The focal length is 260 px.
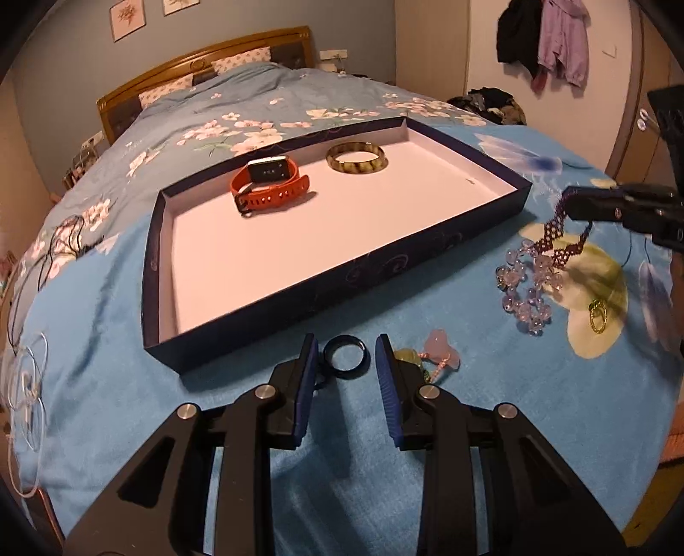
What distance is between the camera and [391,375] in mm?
89

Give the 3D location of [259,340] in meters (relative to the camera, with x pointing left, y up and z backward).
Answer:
(0.046, -0.035, -0.135)

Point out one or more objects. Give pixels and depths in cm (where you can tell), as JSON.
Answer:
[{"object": "bangle", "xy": [357, 158]}, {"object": "dark ring", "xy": [345, 357]}, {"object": "green bead charm", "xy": [406, 357]}, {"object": "watch", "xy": [269, 186]}, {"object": "tray", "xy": [428, 252], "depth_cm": 15.6}, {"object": "blanket", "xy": [128, 385]}]

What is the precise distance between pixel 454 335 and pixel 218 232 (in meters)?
0.188

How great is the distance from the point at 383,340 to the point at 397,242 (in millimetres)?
51

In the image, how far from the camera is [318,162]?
0.855 feet

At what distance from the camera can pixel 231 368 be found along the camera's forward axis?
0.408 feet

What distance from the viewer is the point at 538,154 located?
29.4 centimetres

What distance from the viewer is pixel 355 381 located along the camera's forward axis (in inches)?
4.68

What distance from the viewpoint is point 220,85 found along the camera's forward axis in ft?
4.046

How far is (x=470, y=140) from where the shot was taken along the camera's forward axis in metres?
0.301

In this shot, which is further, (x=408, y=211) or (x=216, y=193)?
(x=216, y=193)

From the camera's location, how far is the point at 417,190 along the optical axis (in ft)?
0.717

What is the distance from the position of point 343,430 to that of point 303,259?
10.8 cm

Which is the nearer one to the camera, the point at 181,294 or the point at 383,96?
the point at 181,294

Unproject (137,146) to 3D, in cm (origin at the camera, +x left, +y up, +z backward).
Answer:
(75.4, 46.8, -64.1)

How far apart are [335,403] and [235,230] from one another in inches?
5.95

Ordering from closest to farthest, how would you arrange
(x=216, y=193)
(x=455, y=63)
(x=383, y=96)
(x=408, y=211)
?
(x=408, y=211)
(x=216, y=193)
(x=383, y=96)
(x=455, y=63)
